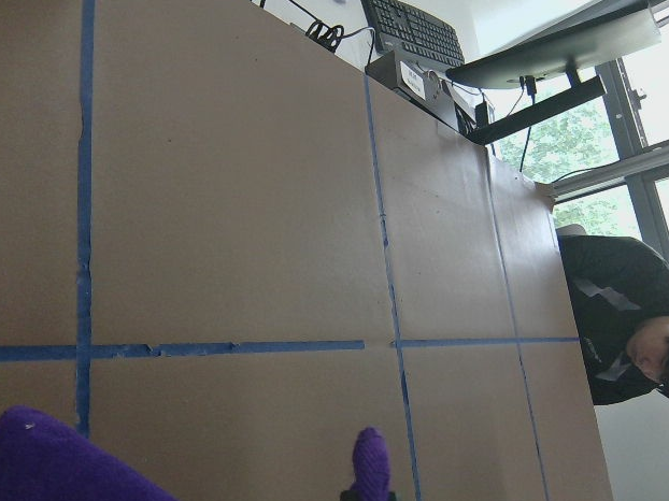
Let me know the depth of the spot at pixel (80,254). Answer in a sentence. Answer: The depth at the spot at pixel (80,254) is 36.3cm.
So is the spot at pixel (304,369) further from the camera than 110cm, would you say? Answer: No
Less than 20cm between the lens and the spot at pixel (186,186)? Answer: No
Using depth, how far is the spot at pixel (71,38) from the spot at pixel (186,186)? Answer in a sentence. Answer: As the crow flies, the spot at pixel (71,38) to the spot at pixel (186,186) is 14.5cm.
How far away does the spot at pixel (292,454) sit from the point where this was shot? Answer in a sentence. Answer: The range from the camera to the spot at pixel (292,454) is 46.7cm.
